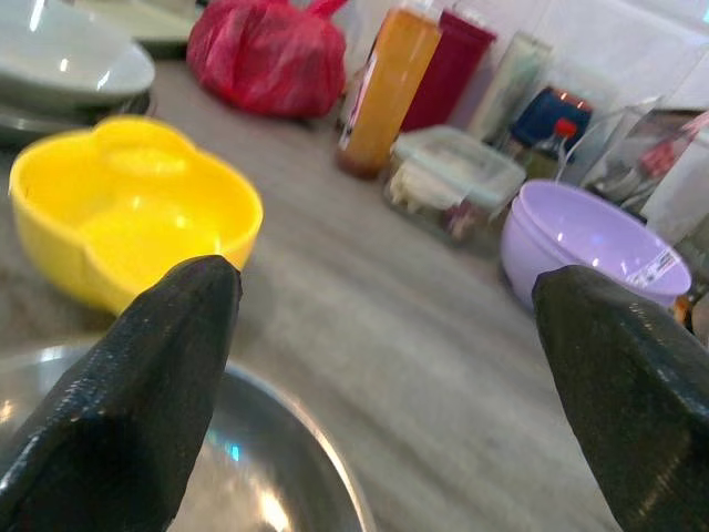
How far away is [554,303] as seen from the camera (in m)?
0.090

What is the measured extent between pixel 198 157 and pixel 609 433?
0.789 ft

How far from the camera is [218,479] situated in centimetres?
16.4

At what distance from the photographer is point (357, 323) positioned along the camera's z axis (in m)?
0.277

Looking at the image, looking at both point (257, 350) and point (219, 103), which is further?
point (219, 103)

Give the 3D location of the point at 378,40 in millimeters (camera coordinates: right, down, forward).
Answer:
(18, -195, 400)

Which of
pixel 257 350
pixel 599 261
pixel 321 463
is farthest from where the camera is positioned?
pixel 599 261

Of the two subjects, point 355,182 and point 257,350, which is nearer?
point 257,350

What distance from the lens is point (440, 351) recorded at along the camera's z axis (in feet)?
0.938

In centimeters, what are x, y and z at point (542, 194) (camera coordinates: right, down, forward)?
(15.8, -5.5, 38.3)

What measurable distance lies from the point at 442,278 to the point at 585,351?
0.283m

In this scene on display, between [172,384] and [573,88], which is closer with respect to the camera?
[172,384]

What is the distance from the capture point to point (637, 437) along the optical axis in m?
0.064

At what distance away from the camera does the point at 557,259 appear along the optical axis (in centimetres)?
31.7

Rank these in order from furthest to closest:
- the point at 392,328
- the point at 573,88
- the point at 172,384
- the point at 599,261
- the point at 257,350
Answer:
the point at 573,88 > the point at 599,261 > the point at 392,328 > the point at 257,350 > the point at 172,384

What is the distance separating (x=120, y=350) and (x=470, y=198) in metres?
0.347

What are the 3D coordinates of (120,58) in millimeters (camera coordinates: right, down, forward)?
(-186, -157, 350)

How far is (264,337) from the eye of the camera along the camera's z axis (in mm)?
240

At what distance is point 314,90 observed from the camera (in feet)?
1.563

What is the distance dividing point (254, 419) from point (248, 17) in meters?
0.423

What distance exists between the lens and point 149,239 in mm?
240

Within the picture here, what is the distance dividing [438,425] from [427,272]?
5.77 inches

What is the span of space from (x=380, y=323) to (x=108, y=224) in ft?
0.543
